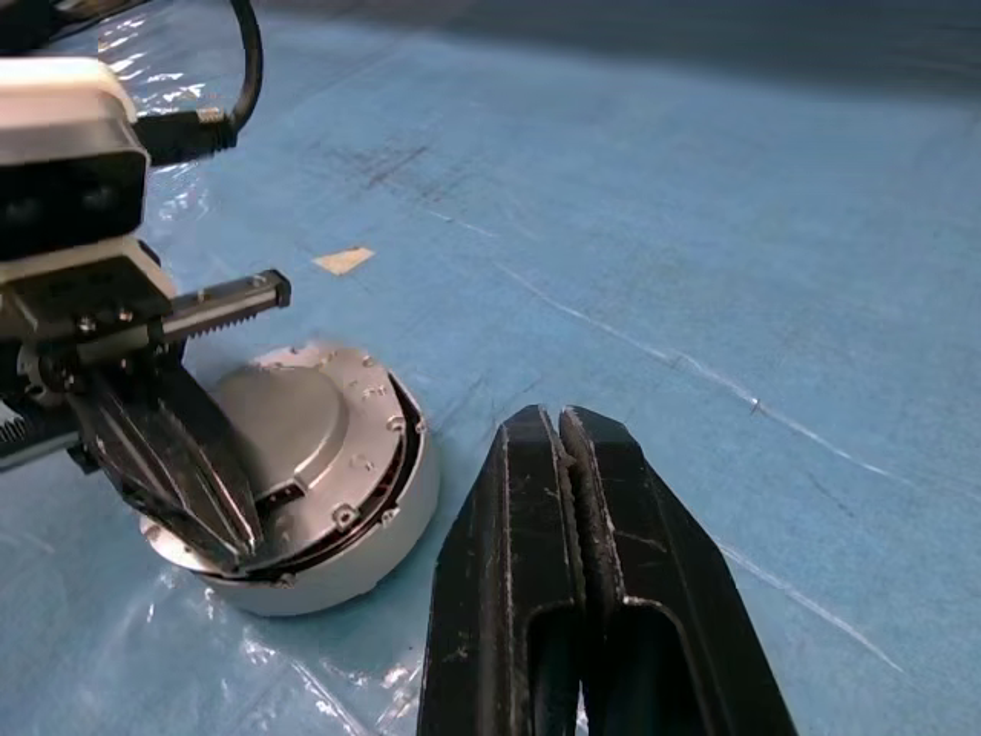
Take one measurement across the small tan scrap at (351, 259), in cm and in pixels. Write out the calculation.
True size: about 3.1 cm
Edge pixels: (322, 268), (374, 254)
Apparent size = sqrt((374 - 322)^2 + (268 - 254)^2) = 54 px
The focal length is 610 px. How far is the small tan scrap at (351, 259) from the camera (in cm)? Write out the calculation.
Distance = focal length * true size / apparent size = 610 * 3.1 / 54 = 35.0 cm
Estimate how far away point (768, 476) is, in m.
0.21
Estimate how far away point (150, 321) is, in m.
0.17
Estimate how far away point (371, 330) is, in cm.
29.8
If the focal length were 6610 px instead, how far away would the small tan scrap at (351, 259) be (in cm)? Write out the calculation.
Distance = focal length * true size / apparent size = 6610 * 3.1 / 54 = 379.5 cm
